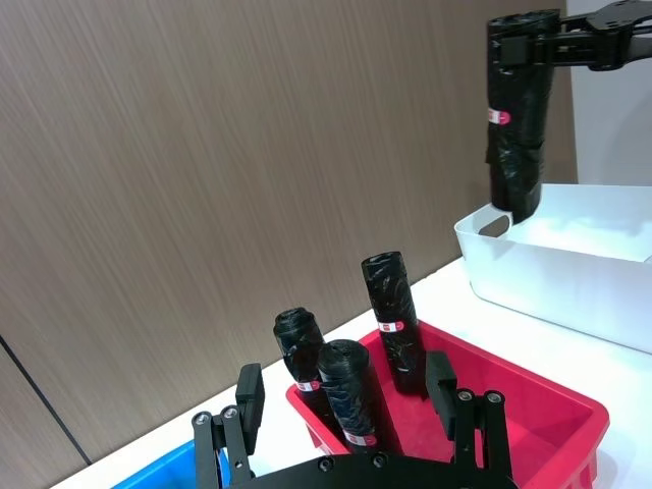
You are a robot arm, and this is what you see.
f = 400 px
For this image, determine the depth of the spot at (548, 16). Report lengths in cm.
28.4
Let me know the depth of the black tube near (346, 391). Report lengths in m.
0.291
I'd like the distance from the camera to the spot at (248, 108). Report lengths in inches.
20.6
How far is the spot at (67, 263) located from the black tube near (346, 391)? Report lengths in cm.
36.8
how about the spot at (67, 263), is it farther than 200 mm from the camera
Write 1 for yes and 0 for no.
1
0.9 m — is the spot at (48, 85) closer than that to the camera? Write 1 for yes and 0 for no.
1
